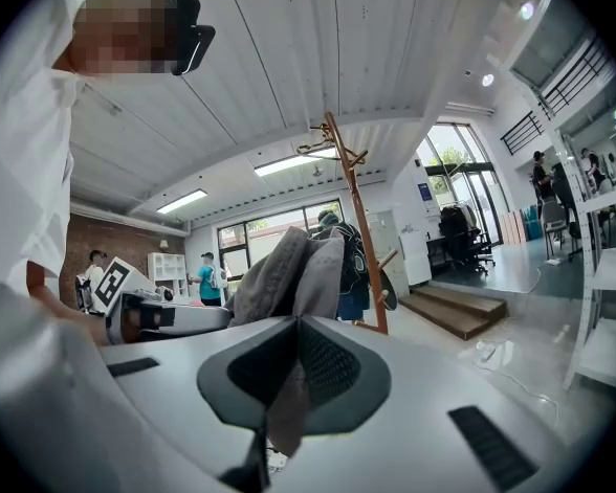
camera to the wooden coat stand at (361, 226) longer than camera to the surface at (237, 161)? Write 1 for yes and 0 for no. 0
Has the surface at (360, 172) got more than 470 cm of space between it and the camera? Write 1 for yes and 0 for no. 0
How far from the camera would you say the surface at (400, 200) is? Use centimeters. The surface at (400, 200) is at a depth of 343.2 cm.
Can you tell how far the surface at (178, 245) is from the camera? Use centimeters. In this image, the depth of the surface at (178, 245) is roughly 374.5 cm.
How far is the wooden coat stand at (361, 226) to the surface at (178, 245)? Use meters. A straight line from the wooden coat stand at (361, 226) to the surface at (178, 245) would be 5.027 m long.
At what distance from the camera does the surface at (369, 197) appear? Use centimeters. The distance between the lens and the surface at (369, 197) is 357.4 cm.
